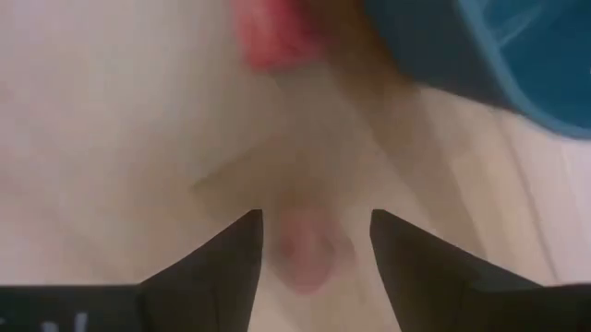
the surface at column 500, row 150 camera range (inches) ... 5.0
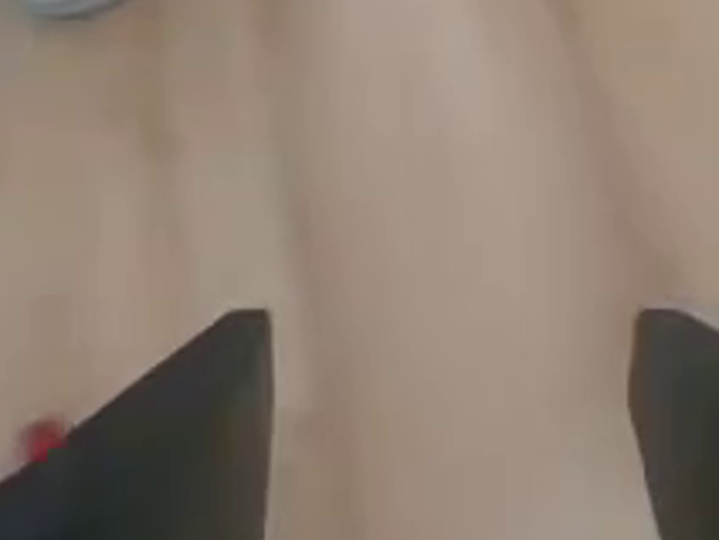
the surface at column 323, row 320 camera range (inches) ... 17.1
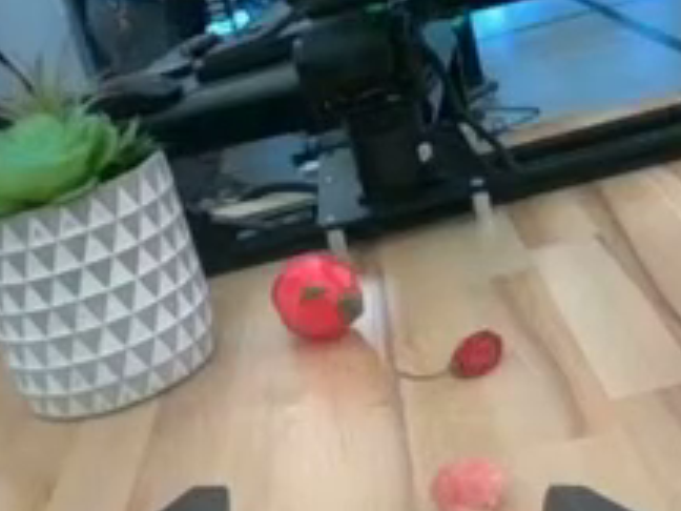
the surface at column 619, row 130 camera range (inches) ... 32.0
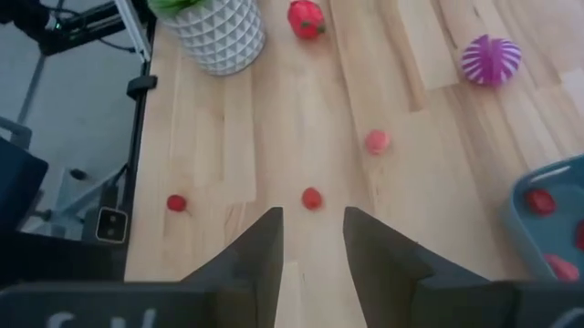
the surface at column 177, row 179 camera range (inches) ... 16.9
